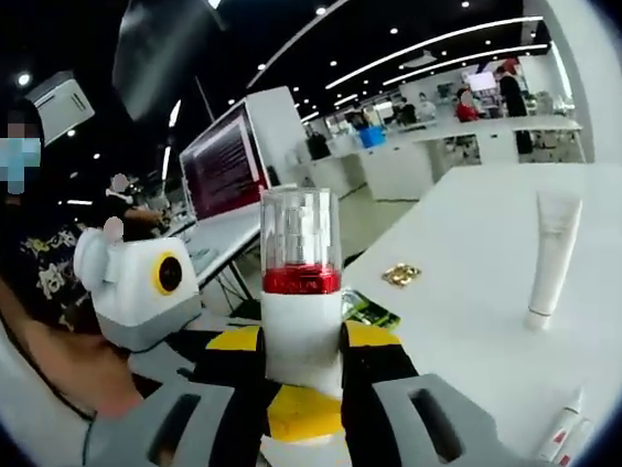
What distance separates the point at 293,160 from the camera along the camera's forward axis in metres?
4.477

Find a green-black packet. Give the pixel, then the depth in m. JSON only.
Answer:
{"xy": [368, 309], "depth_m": 0.380}

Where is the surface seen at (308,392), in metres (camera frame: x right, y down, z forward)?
(-0.001, 0.074, 0.091)

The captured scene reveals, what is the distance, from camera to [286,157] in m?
4.422

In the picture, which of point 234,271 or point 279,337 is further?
point 234,271

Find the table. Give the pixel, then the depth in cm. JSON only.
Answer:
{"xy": [476, 328], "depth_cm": 24.8}

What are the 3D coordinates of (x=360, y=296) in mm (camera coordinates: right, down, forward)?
(92, 118, 422)

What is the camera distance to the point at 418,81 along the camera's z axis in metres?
4.541

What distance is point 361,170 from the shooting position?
398.5 centimetres

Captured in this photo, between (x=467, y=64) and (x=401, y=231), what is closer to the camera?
(x=401, y=231)

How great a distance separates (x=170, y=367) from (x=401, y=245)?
0.529 metres

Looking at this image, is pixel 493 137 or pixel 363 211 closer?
pixel 493 137

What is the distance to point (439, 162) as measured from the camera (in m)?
2.764

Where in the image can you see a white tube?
[551,256]

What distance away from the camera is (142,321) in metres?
0.102

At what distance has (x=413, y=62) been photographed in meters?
4.302

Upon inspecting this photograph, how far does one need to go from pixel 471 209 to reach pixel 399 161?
2292 mm

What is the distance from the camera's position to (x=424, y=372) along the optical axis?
23.2 cm

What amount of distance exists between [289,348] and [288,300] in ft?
0.073

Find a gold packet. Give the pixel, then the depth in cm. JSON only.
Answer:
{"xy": [399, 275], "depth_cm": 43.6}

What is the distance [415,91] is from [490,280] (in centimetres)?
623.2
